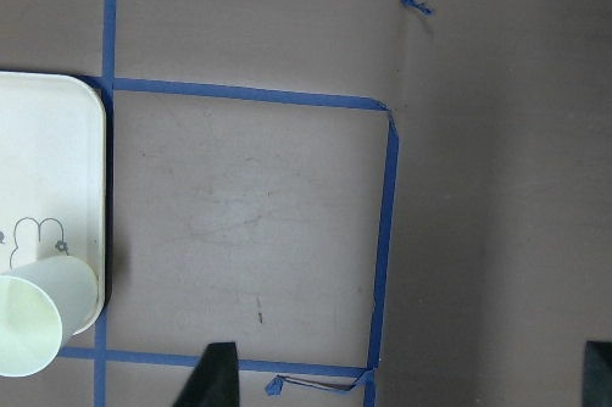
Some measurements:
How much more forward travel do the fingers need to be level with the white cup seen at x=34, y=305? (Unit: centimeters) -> I'd say 30 centimeters.
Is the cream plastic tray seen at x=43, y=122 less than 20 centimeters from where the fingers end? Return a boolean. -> false
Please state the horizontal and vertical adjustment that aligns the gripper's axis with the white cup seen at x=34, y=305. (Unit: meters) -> The gripper should go 0.30 meters left and 0.11 meters down.
